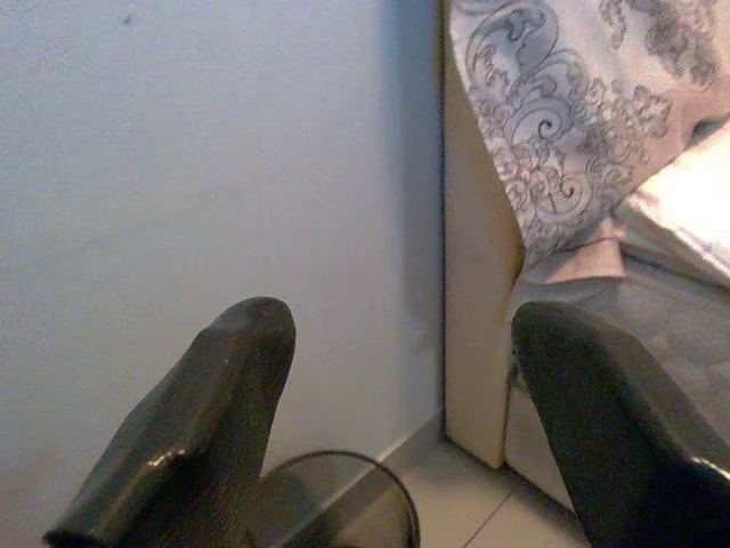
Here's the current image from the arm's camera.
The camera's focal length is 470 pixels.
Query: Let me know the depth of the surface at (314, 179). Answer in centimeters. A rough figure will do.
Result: 57
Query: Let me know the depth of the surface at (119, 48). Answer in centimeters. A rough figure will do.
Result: 39
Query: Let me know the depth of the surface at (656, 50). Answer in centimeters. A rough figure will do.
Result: 57
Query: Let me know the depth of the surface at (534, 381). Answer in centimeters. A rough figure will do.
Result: 10
